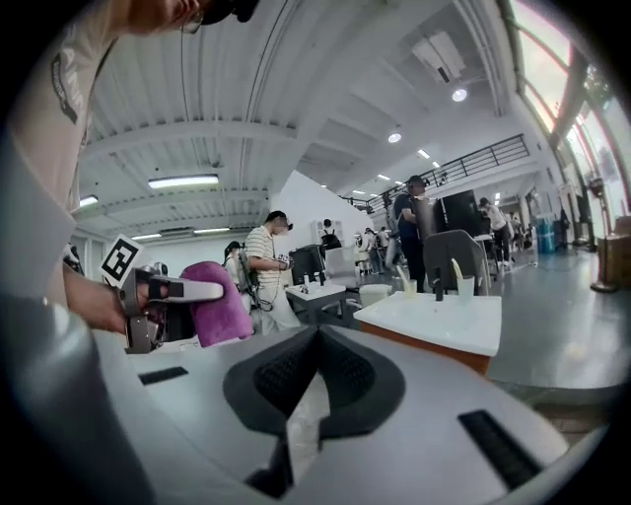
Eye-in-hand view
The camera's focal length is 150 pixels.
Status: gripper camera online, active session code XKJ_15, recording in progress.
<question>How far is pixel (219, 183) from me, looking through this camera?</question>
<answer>8.8 feet.</answer>
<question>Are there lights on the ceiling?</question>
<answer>Yes, there are.</answer>
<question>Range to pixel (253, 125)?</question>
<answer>4.8 feet.</answer>
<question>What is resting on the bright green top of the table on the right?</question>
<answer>The tabletop is white; it holds cups, among other items.</answer>
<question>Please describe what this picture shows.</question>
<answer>A wide-angle view from a gripper shows a large, bright indoor space with several people, tables and chairs, and a purple item near another gripping device on the left.</answer>
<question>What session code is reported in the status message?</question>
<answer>XKJ_15</answer>
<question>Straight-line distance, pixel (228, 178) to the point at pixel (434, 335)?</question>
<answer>11.6 feet.</answer>
